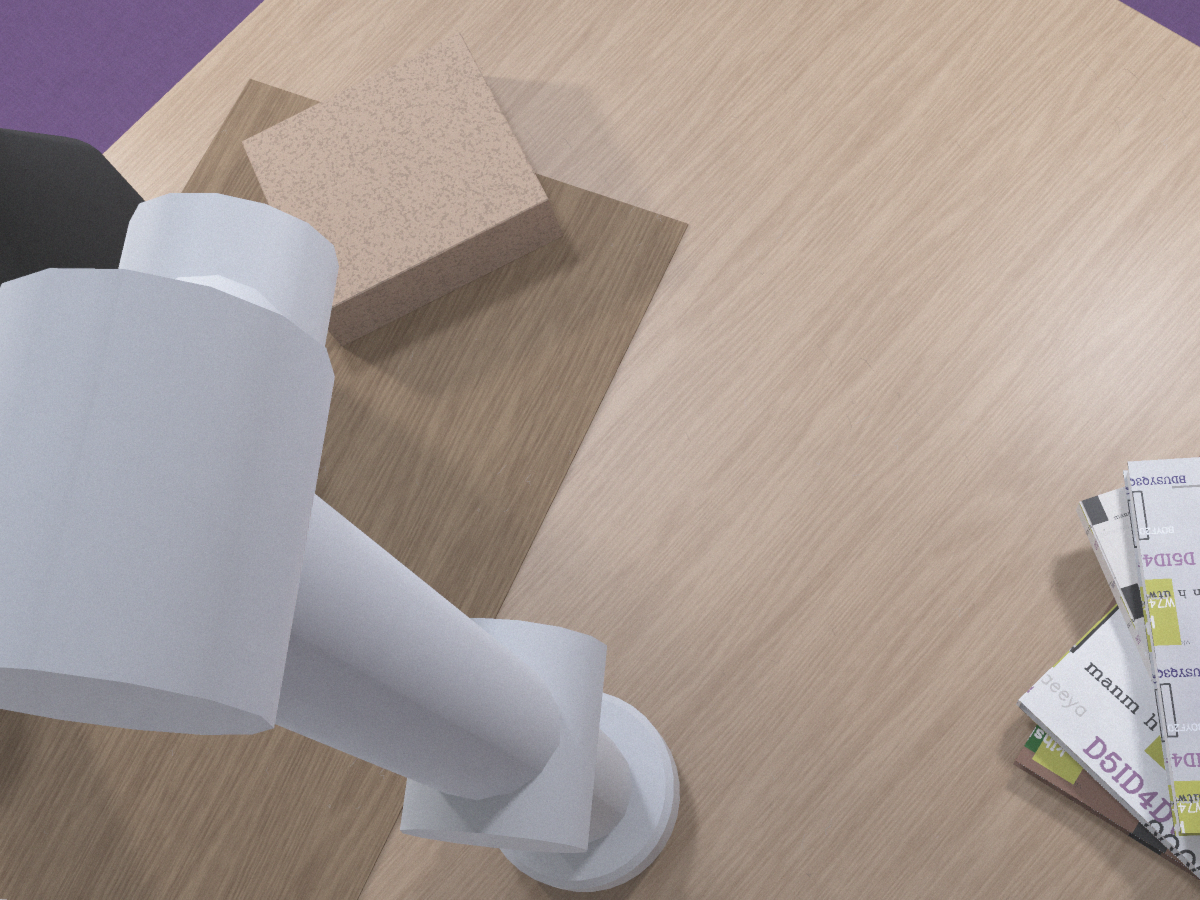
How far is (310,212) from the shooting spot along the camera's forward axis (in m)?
0.910

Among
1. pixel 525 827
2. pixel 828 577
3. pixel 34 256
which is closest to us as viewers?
pixel 525 827

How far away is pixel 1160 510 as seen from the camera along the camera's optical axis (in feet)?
2.436

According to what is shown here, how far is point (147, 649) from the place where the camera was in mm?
286

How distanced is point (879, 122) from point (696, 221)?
0.441 ft

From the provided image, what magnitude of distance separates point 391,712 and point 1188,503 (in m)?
0.484

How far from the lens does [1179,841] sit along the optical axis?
714 mm

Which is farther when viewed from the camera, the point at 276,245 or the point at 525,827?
the point at 525,827

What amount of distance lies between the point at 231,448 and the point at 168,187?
29.47 inches

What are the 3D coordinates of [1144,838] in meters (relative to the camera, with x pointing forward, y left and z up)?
(0.731, -0.279, -0.199)

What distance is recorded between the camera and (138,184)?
1003mm

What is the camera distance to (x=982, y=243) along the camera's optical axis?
2.876 feet

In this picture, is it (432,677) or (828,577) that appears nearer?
(432,677)

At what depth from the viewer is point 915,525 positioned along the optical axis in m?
0.822

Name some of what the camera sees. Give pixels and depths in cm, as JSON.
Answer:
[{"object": "box", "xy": [406, 185], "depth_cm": 90.5}]

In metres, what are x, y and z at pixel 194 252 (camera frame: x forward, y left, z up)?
(0.513, 0.146, 0.071)

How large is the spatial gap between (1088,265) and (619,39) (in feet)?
1.143

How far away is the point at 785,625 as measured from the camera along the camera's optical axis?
81.5 cm
